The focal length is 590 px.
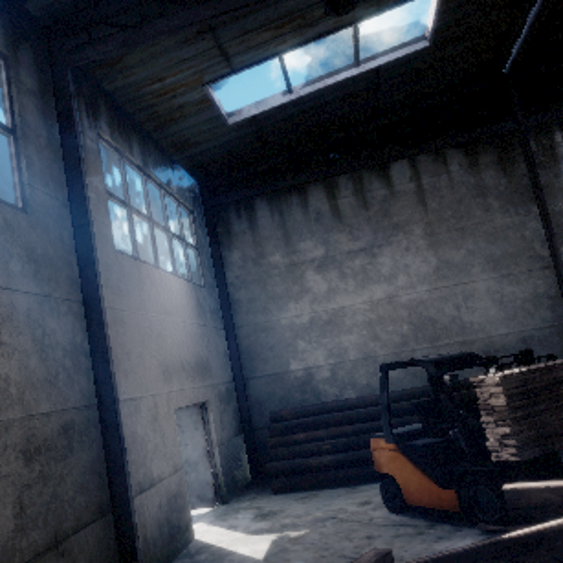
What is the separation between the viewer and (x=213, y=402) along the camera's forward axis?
42.0ft

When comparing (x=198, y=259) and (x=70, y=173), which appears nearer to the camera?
(x=70, y=173)

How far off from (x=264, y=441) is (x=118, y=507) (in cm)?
818

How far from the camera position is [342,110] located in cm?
1438

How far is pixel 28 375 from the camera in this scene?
5.85 meters

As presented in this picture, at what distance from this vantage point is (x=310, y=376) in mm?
15074

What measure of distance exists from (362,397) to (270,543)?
5.13 m

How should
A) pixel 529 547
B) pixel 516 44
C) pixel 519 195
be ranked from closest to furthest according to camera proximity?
pixel 529 547, pixel 516 44, pixel 519 195

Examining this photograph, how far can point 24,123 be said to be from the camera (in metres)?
6.90

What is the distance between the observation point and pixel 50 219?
7.05 metres

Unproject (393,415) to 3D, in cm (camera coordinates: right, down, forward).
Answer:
(231, 291, 1305)

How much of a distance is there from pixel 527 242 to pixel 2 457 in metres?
13.0

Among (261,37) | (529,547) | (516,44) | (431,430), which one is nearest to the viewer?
(529,547)

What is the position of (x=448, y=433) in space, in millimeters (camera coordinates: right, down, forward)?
(2479, 2350, 9402)

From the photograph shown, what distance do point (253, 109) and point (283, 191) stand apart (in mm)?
3242

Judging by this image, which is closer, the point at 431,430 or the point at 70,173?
the point at 70,173

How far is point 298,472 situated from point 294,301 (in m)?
4.52

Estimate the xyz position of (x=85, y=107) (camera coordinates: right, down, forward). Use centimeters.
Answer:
(-313, -274, 897)

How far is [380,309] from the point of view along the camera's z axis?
1506cm

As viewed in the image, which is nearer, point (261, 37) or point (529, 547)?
point (529, 547)

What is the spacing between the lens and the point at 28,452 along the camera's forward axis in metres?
5.57

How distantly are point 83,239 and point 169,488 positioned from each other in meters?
4.26

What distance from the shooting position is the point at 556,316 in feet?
47.6
